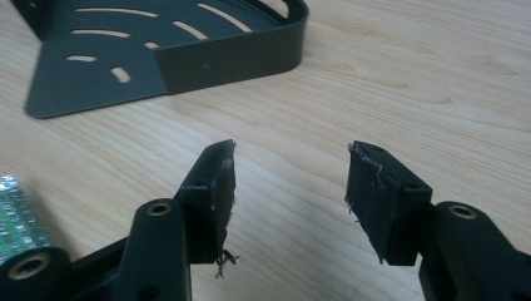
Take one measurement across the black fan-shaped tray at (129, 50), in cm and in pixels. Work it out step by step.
Physical size ≈ 22.2 cm
Edges: (39, 58), (299, 58)
Size in pixels = 299 - 39 = 260 px
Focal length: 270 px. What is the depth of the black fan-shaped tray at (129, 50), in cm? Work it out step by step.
Distance from the camera = focal length · physical size / size in pixels = 270 · 22.2 / 260 = 23.1 cm
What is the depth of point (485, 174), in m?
0.174
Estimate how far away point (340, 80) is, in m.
0.222
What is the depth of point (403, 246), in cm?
7.4
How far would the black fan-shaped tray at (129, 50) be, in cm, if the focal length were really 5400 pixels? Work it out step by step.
Distance from the camera = focal length · physical size / size in pixels = 5400 · 22.2 / 260 = 461.1 cm
